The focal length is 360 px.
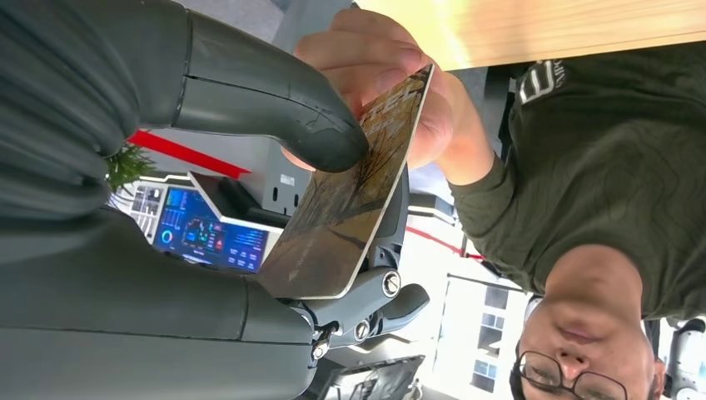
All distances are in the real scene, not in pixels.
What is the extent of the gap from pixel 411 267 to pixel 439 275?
2.125ft

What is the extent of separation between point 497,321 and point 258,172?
539.8cm

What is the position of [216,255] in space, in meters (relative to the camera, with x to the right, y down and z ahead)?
(-2.854, 1.070, 7.495)

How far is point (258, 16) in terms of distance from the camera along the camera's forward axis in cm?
181.0

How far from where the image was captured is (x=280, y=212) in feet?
4.11

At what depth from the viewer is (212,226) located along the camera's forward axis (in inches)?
302.10

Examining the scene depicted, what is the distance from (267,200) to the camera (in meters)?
1.21

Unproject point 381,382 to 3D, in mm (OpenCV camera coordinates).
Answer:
(250, 1510, 3034)

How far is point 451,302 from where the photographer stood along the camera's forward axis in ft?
19.71

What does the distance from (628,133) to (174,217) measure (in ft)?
29.14

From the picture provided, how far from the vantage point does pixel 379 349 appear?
5213 mm

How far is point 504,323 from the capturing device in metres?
5.50

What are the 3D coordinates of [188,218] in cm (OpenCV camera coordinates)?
(-366.7, 32.3, 800.4)

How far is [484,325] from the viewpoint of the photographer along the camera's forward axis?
5.65 metres

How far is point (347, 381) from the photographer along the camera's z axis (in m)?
2.58

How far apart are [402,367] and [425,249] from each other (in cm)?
238.2
